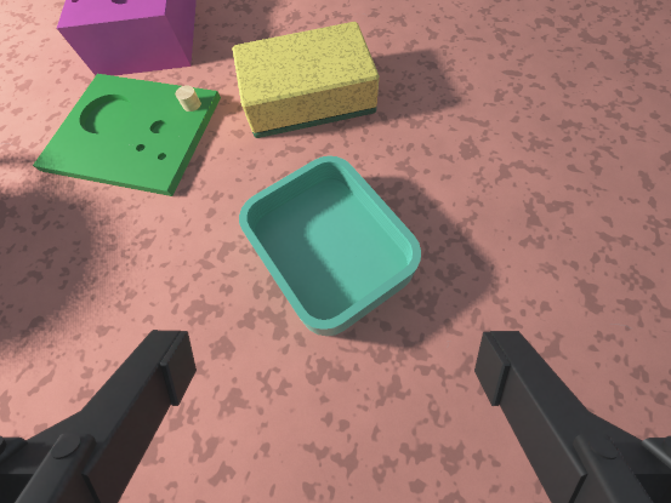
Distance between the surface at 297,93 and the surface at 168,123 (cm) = 12.2 cm
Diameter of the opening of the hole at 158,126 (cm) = 1.5 cm
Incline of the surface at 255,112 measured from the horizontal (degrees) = 90 degrees
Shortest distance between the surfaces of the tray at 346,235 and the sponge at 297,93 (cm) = 5.5 cm
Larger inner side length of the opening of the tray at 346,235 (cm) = 9.8 cm
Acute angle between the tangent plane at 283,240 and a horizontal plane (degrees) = 0 degrees
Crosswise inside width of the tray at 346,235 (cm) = 7.9 cm
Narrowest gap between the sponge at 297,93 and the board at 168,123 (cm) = 2.4 cm
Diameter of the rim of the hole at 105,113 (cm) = 4.6 cm
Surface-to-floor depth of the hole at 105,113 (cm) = 0.7 cm
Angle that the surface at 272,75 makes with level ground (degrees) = 0 degrees
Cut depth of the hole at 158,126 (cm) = 0.4 cm
